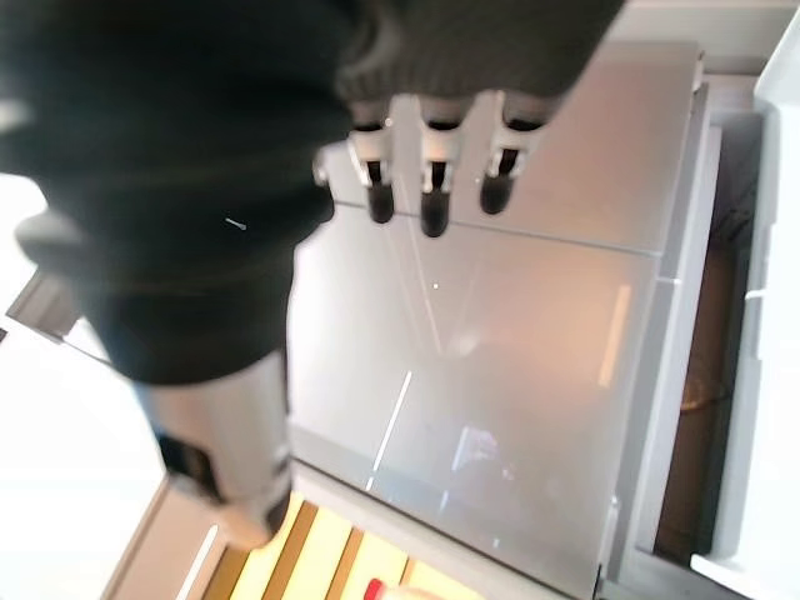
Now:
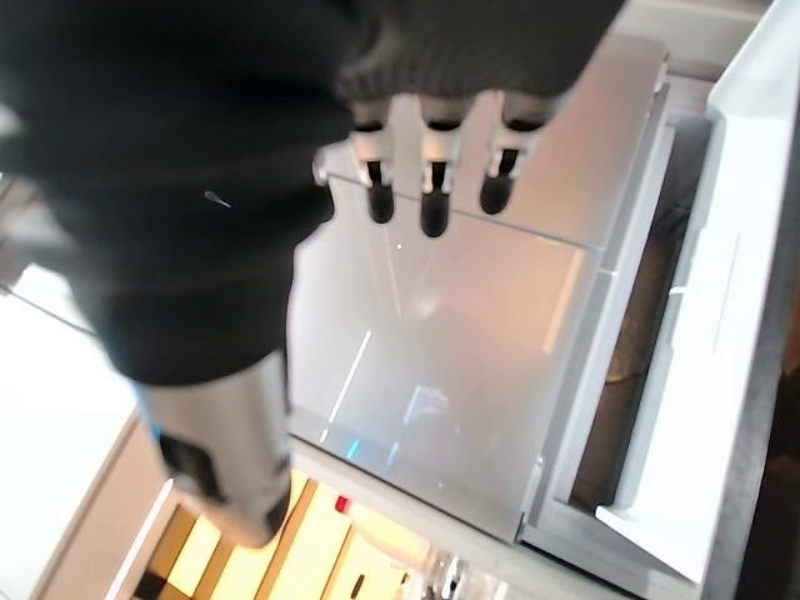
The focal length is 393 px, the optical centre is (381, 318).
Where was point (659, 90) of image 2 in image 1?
[697, 89]
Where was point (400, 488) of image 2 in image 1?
[455, 540]
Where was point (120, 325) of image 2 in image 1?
on the gripper
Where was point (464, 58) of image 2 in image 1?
on the gripper
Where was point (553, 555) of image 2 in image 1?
out of view
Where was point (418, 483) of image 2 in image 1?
[474, 533]
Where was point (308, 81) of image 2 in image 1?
on the gripper
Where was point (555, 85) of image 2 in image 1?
on the gripper
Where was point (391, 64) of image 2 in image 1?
on the gripper
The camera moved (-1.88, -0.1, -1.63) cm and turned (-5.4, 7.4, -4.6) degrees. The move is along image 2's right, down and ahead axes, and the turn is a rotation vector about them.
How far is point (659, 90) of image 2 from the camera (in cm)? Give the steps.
Match in image 1: (697, 89)
Lens distortion: small
With the camera's turn undone = (697, 89) rotated by (5.4, -7.4, 4.6) degrees = (653, 85)
Disparity in x = 653 - 659 = -6 px, too small to triangulate
Depth by eye ≈ 73.7 cm
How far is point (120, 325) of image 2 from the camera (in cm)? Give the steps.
Match in image 1: it moves with the camera, so can't triangulate
Depth by eye ≈ 6.2 cm
